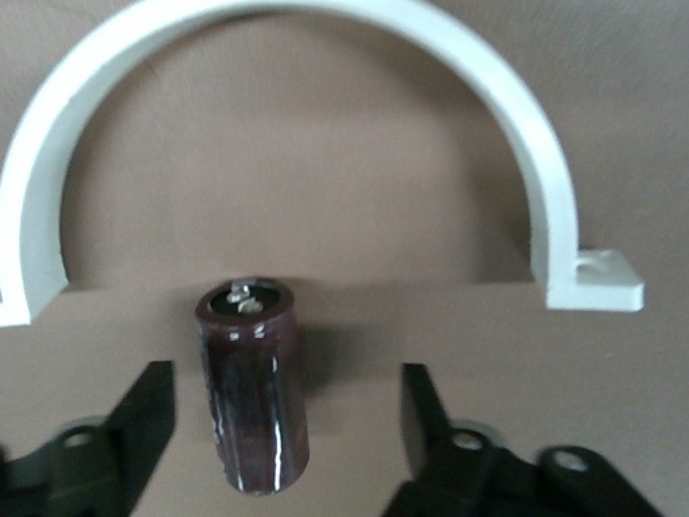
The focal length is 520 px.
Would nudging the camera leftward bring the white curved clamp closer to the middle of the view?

No

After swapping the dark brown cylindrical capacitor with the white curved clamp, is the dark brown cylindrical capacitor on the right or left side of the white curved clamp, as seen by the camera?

Right

